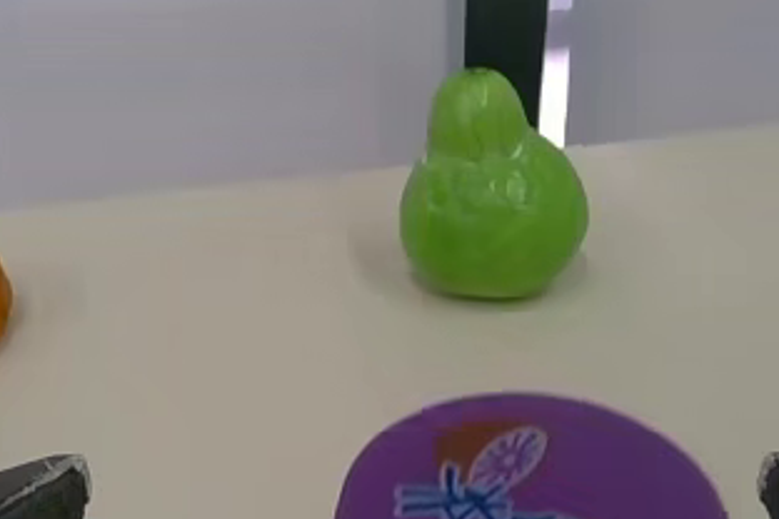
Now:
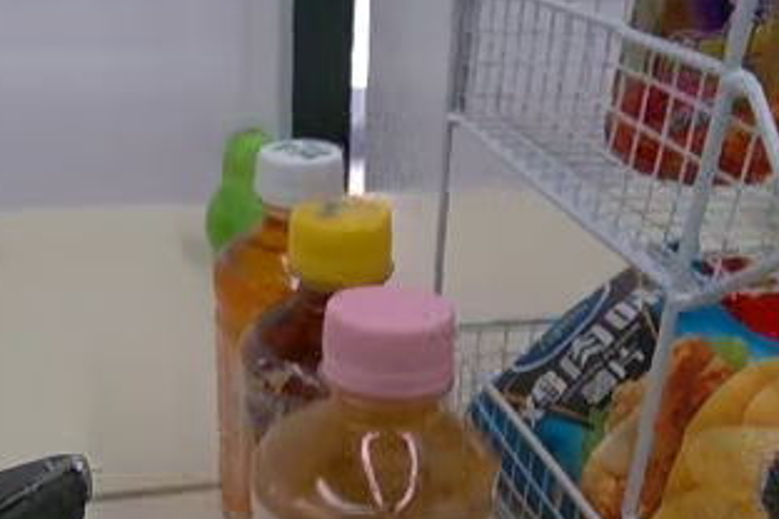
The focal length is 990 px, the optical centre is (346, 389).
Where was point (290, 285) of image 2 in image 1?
out of view
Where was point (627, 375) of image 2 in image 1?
out of view
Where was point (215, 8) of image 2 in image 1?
out of view
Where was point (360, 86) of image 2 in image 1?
out of view
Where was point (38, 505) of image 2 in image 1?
on the gripper
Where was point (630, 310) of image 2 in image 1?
out of view
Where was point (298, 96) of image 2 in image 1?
out of view
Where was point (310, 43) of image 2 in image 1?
out of view
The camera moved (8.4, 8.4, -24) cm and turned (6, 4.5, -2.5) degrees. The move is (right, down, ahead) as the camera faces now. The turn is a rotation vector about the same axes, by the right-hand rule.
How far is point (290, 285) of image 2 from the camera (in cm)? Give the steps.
Same point in image 1: out of view, so can't triangulate
Estimated depth ≈ 32.3 cm
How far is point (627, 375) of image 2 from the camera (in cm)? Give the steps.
Same point in image 1: out of view, so can't triangulate
Estimated depth ≈ 34.1 cm
